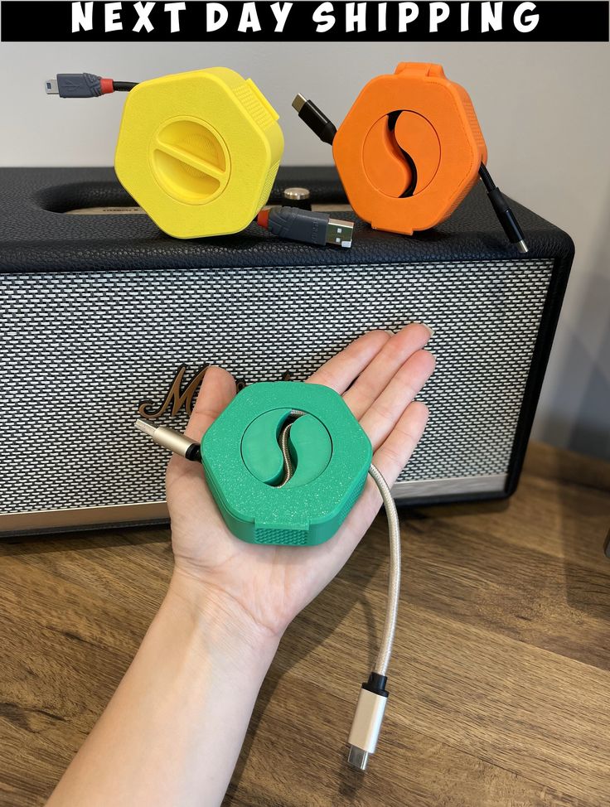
* **the yellow hexagonal cable organizer at pixel <199, 152> width (real):** 3in
* **the usb plug at pixel <307, 226> len:** 2in
